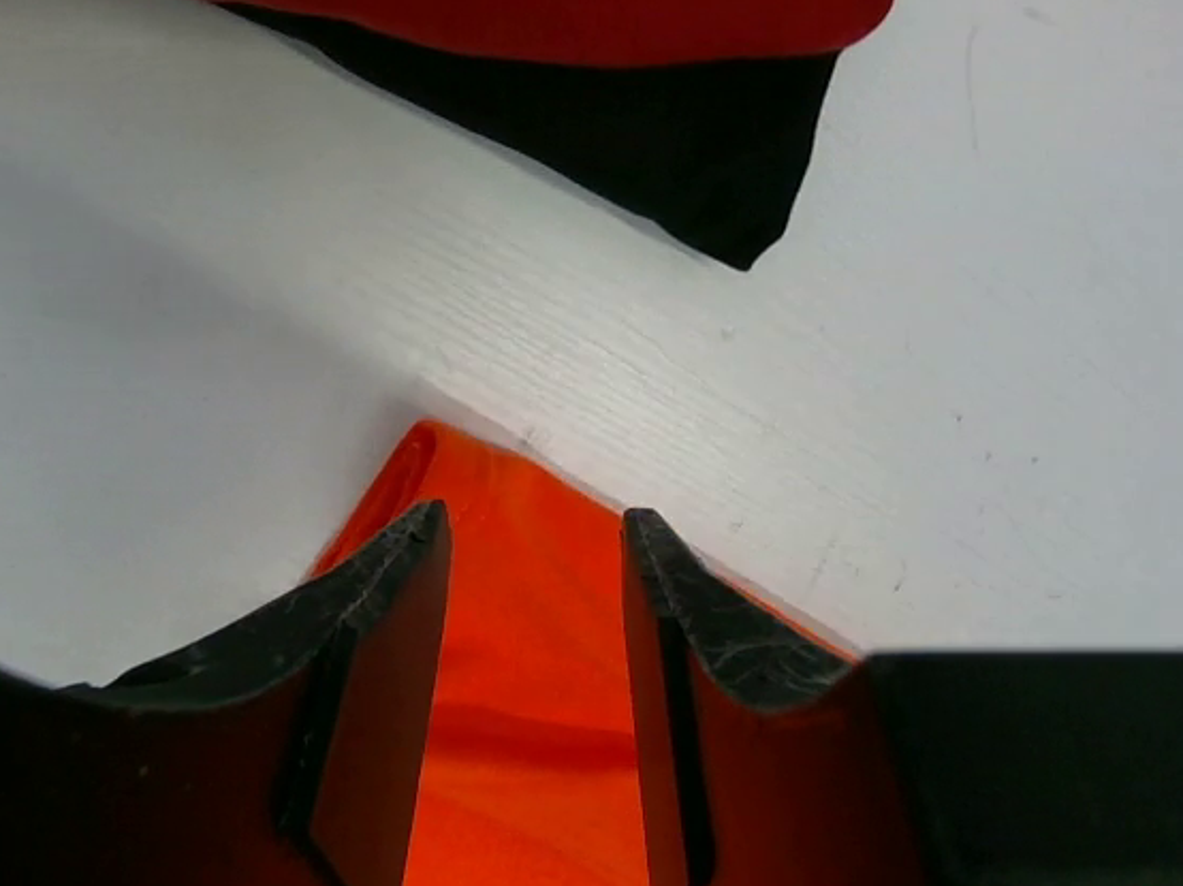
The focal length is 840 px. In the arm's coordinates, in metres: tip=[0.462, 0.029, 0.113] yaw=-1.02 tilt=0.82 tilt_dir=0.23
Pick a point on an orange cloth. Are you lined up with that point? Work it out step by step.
Orange cloth: pixel (528, 829)
Spot straight below the gripper: (448, 458)
Error right in the image ≈ 0.025 m
Error up in the image ≈ -0.121 m
Image right, in the arm's axes = (cos(yaw), sin(yaw)) = (cos(-1.02), sin(-1.02)) = (0.523, -0.852)
Image up, in the arm's axes = (-sin(yaw), cos(yaw)) = (0.852, 0.523)
Move = error right × image right + error up × image up = 0.025 × (0.523, -0.852) + (-0.121) × (0.852, 0.523) = (-0.090, -0.085) m
Target = tip + move = (0.462, 0.029) + (-0.090, -0.085) = (0.372, -0.056) m
Distance to move = √((-0.090)² + (-0.085)²) = 0.124 m
Lined up (within 0.02 m)? 0.124 ≥ 0.02, so no
